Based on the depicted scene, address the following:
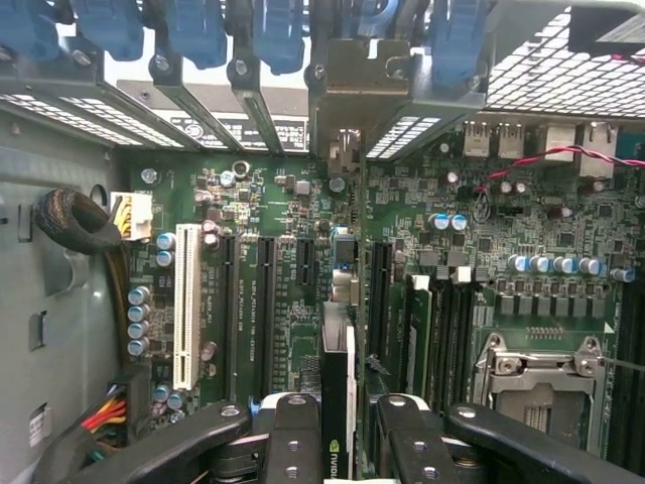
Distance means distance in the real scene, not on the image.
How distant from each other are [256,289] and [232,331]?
26 millimetres

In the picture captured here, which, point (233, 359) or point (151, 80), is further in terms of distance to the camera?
point (233, 359)

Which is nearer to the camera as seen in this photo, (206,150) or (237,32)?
(237,32)

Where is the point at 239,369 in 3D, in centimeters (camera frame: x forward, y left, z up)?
(21.8, 4.5, -6.8)

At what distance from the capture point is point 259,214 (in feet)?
0.70

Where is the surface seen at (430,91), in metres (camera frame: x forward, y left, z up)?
(0.105, -0.029, 0.041)

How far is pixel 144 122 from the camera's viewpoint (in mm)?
147

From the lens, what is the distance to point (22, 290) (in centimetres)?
14.6

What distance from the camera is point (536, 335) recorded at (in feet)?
0.73

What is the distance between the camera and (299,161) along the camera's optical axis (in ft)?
0.70

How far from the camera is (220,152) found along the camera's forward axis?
0.21 metres

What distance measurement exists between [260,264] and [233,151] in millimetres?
61

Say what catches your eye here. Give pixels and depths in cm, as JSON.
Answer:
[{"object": "processor socket", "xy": [544, 377], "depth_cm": 21.9}, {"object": "green motherboard", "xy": [272, 304], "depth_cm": 21.5}, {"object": "gpu", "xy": [339, 388], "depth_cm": 12.5}]

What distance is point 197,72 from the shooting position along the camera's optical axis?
10.2 centimetres

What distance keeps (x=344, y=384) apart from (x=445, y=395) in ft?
0.40

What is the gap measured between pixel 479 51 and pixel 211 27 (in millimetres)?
62

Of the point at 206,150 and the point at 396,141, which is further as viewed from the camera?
the point at 206,150

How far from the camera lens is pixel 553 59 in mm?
122
